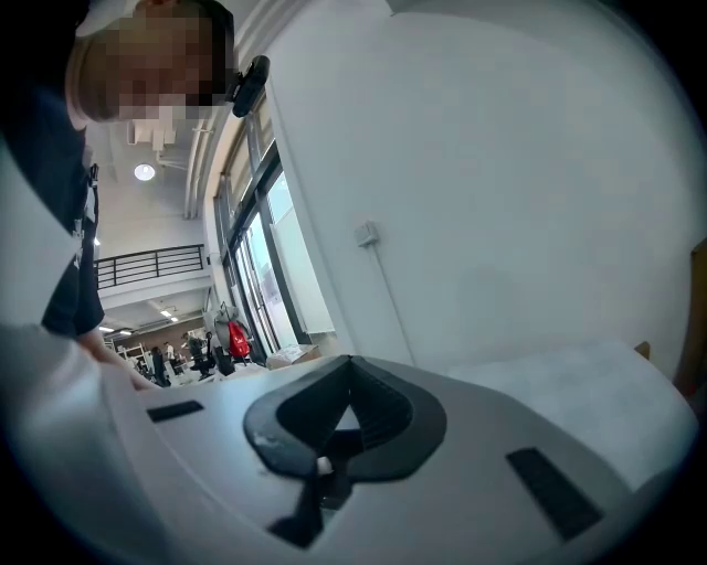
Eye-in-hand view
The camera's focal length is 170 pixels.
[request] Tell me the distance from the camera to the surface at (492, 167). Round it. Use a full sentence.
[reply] Judging by eye, the surface at (492, 167) is 36 cm from the camera.
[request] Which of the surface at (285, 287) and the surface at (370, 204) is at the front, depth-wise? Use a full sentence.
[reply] The nearer to the camera, of the surface at (285, 287) and the surface at (370, 204), is the surface at (370, 204).
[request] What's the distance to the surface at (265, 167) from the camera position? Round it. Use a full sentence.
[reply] In this image, the depth of the surface at (265, 167) is roughly 152 cm.
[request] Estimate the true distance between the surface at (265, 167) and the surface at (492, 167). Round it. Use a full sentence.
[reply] The distance separating the surface at (265, 167) and the surface at (492, 167) is roughly 203 cm.
